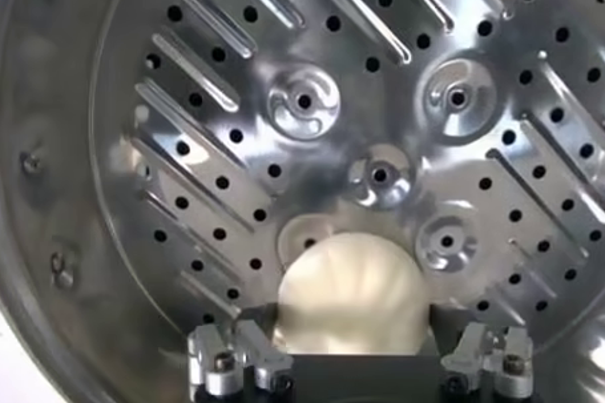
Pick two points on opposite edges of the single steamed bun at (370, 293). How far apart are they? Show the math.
Actual size ~ 8.1 cm
Opposite edges: (278, 293), (428, 293)
Apparent size = 428 - 278 = 150 px
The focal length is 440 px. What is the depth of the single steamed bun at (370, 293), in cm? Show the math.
Distance = focal length * actual size / apparent size = 440 * 8.1 / 150 = 23.8 cm
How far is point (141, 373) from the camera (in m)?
0.203
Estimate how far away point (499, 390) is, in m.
0.143
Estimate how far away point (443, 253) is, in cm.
23.2
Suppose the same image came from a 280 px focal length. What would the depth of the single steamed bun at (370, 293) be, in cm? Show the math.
Distance = focal length * actual size / apparent size = 280 * 8.1 / 150 = 15.1 cm
